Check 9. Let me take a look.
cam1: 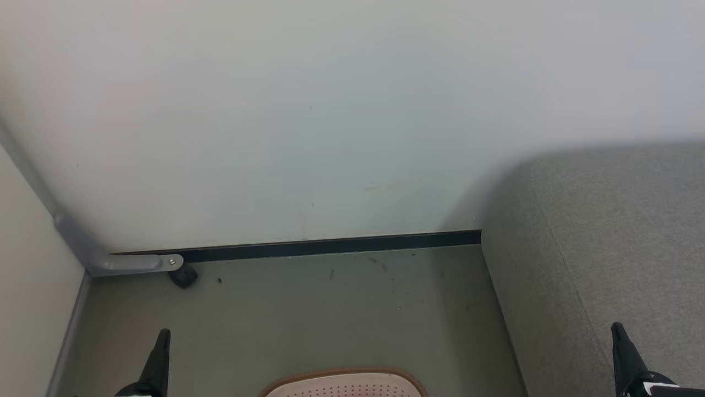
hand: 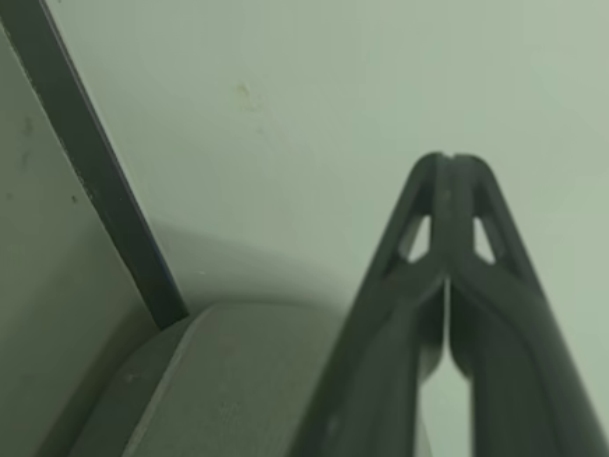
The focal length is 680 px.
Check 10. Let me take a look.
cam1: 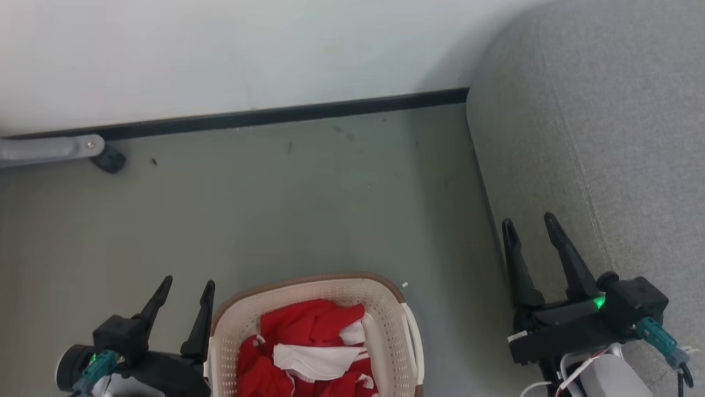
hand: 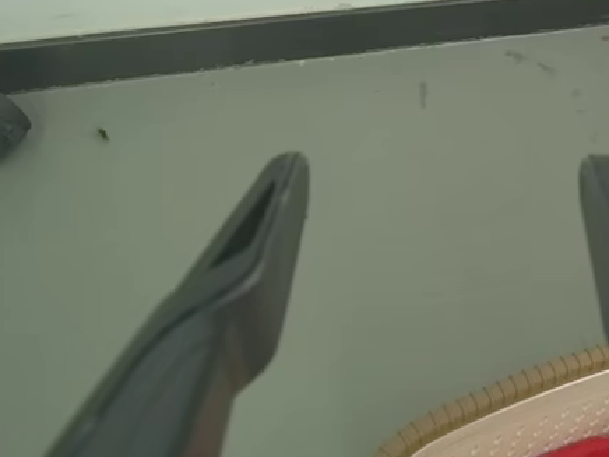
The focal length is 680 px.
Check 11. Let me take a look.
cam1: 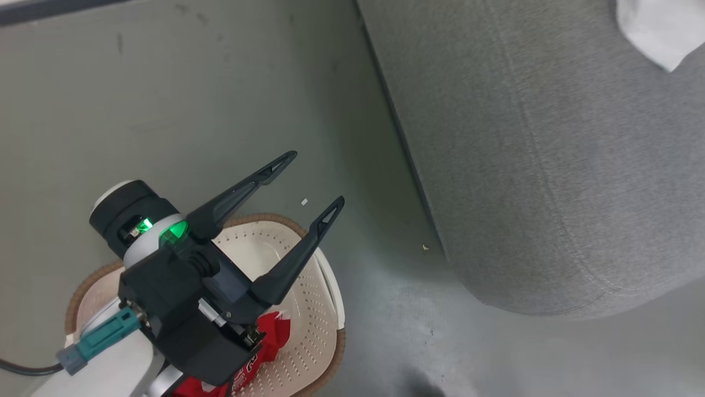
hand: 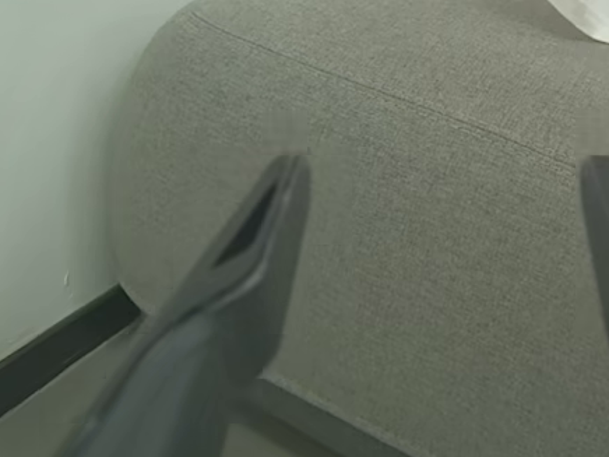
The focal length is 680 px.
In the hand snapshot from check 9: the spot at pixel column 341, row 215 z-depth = 700 mm.
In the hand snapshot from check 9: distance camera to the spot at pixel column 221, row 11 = 588 mm.
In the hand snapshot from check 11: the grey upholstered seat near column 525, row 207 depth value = 347 mm.
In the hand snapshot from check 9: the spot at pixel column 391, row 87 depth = 596 mm.
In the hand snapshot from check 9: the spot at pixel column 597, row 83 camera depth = 545 mm.
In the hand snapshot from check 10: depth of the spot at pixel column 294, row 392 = 464 mm.
